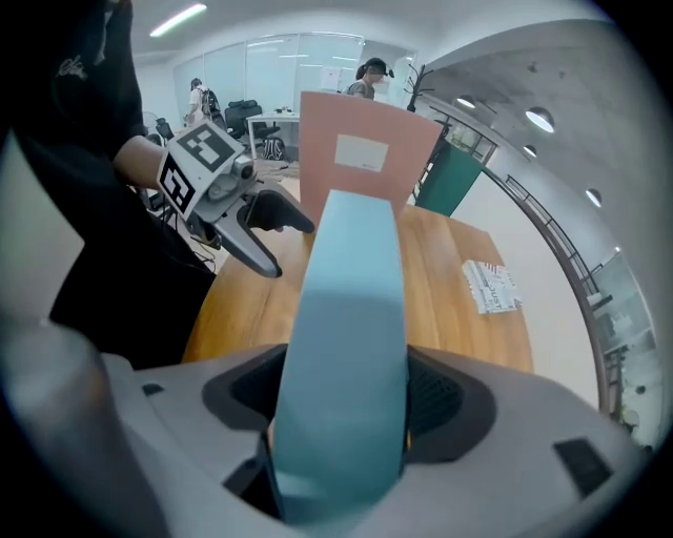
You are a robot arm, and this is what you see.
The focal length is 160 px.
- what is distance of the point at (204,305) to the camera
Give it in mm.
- Its depth is about 275 mm.
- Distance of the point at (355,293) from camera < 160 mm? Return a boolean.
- True
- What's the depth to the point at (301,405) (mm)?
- 55 mm or so.
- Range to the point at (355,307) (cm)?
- The depth is 8.6 cm.
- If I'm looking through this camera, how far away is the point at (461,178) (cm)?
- 89.1 cm.
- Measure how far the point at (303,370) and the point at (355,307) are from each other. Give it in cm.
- Around 4.2 cm, point to point.
